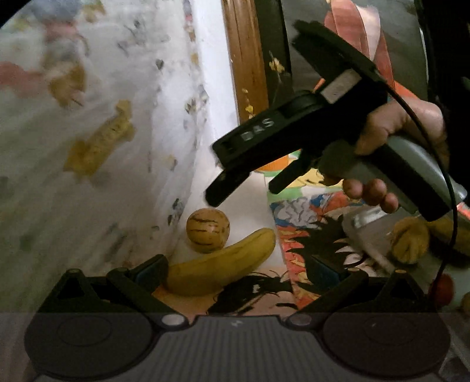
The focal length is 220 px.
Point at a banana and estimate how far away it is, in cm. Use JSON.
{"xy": [201, 276], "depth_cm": 18.6}
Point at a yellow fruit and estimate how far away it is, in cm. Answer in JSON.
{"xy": [410, 238], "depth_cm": 16.7}
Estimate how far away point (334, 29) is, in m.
0.499
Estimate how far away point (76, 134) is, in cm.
8.4
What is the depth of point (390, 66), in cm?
52.1
